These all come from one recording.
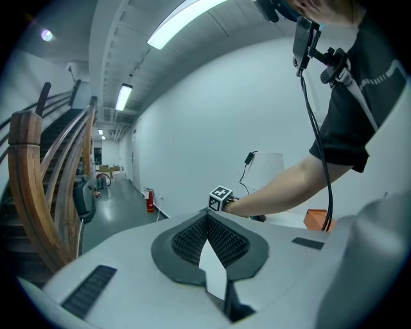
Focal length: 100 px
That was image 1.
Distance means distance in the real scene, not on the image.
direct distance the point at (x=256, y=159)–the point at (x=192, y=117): 84.0 centimeters
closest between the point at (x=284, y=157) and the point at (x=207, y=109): The point at (x=284, y=157)
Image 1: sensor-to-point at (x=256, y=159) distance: 44.5 centimeters
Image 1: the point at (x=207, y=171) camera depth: 92.0 centimeters
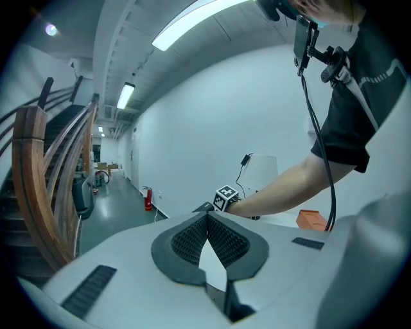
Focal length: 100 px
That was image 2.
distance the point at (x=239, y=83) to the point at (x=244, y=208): 97.3 centimeters
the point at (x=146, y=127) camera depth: 187.3 centimeters
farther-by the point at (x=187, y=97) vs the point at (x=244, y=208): 79.5 centimeters
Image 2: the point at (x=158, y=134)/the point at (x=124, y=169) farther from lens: The point at (x=124, y=169)
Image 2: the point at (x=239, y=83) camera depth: 69.5 centimeters
